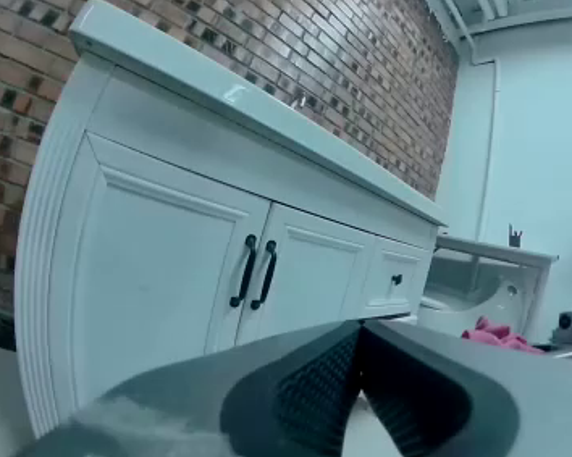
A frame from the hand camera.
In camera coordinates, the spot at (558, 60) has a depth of 0.808 meters.
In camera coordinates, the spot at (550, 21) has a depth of 0.792 meters.
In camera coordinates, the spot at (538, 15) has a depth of 0.795 meters.
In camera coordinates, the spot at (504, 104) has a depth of 1.176 meters.
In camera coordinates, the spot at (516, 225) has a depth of 1.092 meters.
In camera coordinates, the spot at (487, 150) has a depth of 1.278 meters.
